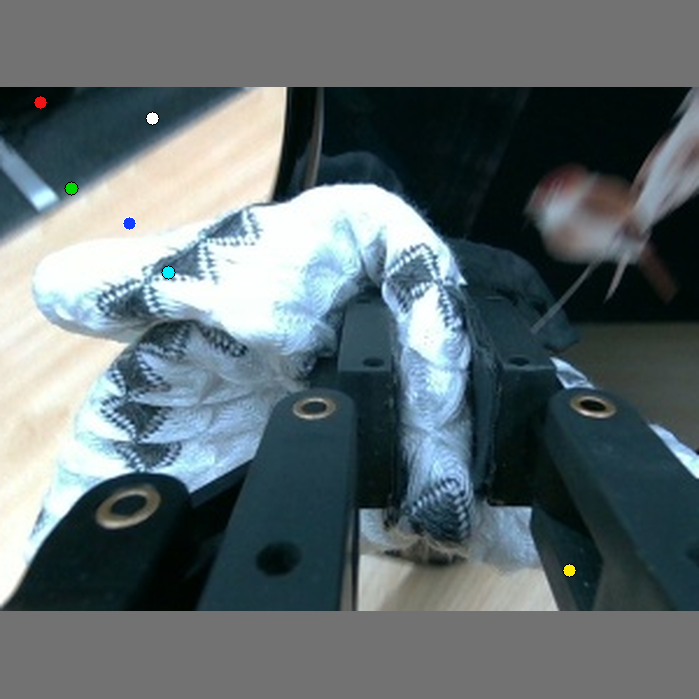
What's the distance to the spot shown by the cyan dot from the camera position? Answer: About 89 millimeters.
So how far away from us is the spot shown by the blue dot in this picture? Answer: About 399 millimeters.
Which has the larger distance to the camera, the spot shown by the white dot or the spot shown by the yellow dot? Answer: The spot shown by the white dot.
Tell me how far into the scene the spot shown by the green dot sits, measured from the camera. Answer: About 1618 millimeters.
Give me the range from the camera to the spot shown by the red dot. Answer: About 1884 millimeters.
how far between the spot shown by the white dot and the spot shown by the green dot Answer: About 394 millimeters.
